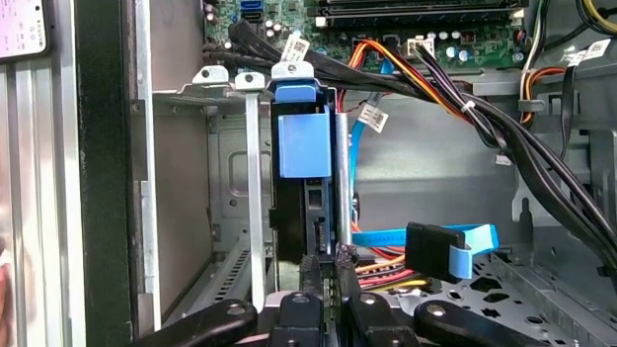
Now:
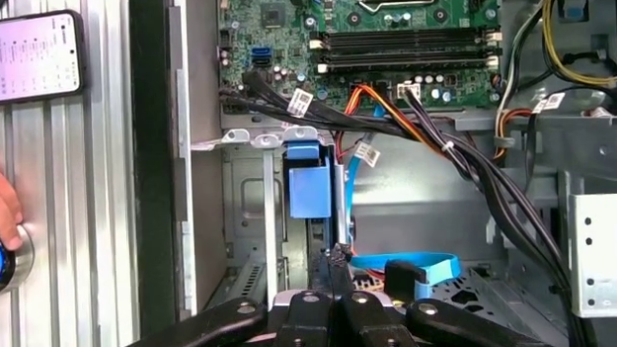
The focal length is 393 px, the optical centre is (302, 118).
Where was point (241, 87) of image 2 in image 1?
[228, 45]
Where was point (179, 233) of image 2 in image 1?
[136, 196]
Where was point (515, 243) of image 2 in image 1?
[556, 215]
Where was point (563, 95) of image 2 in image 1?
[608, 41]
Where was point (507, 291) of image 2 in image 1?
[535, 277]
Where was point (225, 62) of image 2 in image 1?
[210, 17]
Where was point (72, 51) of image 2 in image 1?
[37, 8]
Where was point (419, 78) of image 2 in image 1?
[431, 34]
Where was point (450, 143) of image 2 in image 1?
[471, 103]
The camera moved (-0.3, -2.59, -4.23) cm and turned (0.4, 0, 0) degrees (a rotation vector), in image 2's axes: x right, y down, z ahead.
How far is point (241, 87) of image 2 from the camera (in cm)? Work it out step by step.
Match in image 1: (228, 45)
Lens distortion: small
Without the rotation = (228, 45) rotated by (-0.4, 0, 0) degrees = (228, 48)
Parallax in y = 48 - 87 = -39 px
Pixels from centre = 48 - 118 = -70 px
Depth = (focal length * move down - pixels from centre * move ahead) / parallax = (393 * (-2.59) - (-70) * (-4.23)) / (-39) = (-1017.87 - 296.1) / (-39) = -1313.97 / (-39) = 33.7 cm
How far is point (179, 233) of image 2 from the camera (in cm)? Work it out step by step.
Match in image 1: (136, 196)
Lens distortion: small
Without the rotation = (136, 196) rotated by (-0.4, 0, 0) degrees = (136, 199)
Parallax in x = 136 - 179 = -43 px
Pixels from centre = 136 - 302 = -166 px
Depth = (focal length * move right - pixels from centre * move ahead) / parallax = (393 * (-0.3) - (-166) * (-4.23)) / (-43) = (-117.9 - 702.18) / (-43) = -820.08 / (-43) = 19.1 cm
